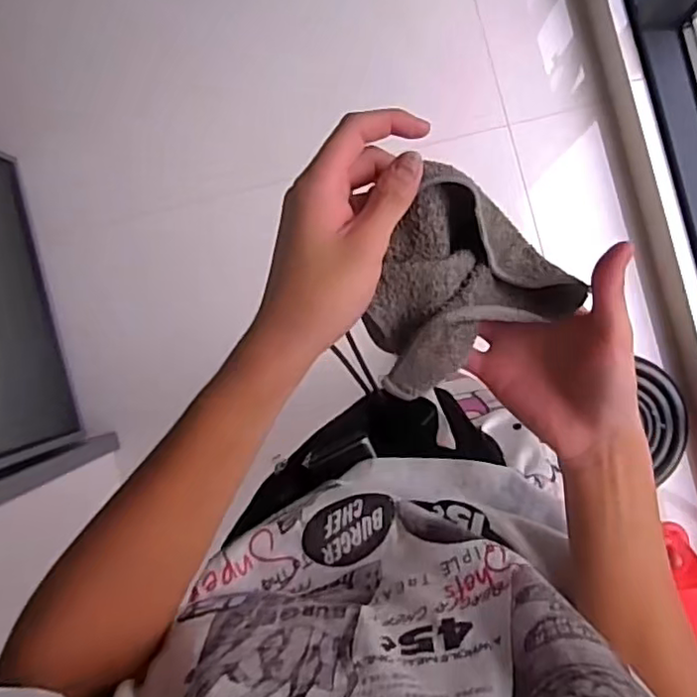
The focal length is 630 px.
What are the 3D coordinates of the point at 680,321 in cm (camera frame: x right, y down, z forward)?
(80.4, -6.7, 141.9)

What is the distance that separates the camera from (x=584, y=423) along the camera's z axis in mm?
393

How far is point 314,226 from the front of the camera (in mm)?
337

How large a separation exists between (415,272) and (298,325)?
73 millimetres

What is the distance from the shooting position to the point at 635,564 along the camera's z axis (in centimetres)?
39.3

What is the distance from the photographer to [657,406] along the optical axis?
4.573 ft

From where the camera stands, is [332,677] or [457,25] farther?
[457,25]

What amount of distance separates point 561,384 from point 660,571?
0.137 metres

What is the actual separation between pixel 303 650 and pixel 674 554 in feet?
4.628

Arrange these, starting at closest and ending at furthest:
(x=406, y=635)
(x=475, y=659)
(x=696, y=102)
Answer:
1. (x=475, y=659)
2. (x=406, y=635)
3. (x=696, y=102)

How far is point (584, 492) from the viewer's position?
40.3cm

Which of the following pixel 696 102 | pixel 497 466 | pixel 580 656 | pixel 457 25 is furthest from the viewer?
pixel 457 25

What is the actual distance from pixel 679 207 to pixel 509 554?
4.017 feet

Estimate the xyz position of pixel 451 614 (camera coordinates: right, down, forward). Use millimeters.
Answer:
(62, 150, 376)

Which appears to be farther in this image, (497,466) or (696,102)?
(696,102)

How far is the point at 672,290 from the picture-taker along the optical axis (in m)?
1.423

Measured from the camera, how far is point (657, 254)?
1.440 metres

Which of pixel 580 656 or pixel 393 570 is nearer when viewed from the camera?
pixel 580 656

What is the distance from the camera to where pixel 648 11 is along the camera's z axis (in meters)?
1.255

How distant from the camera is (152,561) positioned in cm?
38.8

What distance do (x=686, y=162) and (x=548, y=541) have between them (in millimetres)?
1188

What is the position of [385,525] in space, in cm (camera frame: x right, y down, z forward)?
(2.9, 11.9, 45.1)

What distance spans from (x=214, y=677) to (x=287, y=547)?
127 millimetres
